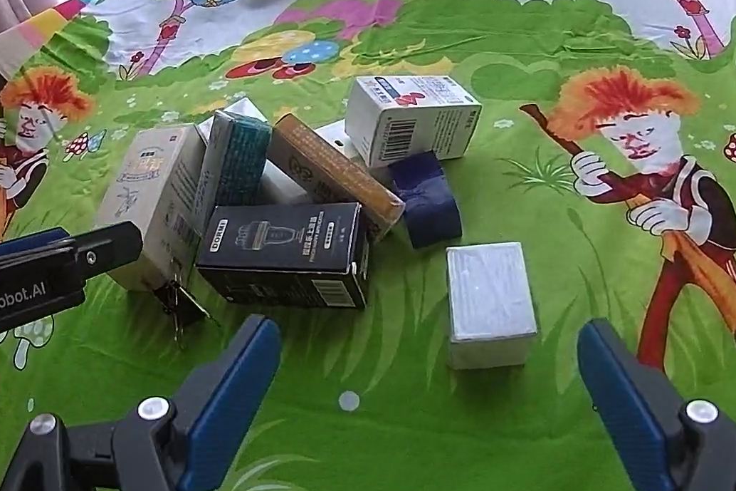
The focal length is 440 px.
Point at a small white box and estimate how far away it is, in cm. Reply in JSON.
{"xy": [489, 303], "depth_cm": 17.2}
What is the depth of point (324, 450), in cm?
17.2
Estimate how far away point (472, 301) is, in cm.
17.3
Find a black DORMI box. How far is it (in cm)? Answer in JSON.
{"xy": [288, 264], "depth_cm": 19.0}
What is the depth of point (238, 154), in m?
0.221
